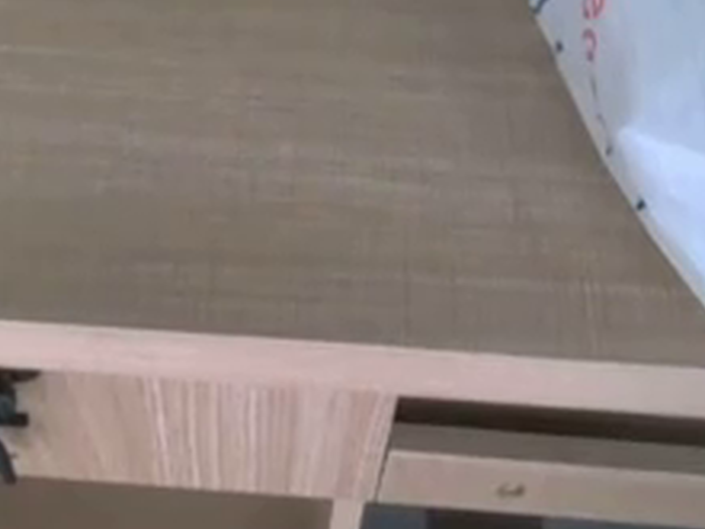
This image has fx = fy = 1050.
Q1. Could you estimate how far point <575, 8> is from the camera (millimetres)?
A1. Point <575, 8> sits about 369 mm away.

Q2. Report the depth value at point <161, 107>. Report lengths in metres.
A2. That's 0.416 m.

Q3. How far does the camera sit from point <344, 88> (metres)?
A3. Approximately 0.431 m.

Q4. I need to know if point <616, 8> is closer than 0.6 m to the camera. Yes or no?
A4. Yes.

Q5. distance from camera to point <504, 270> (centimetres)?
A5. 38.0 cm or so.

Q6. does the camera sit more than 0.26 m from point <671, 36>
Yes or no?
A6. Yes.

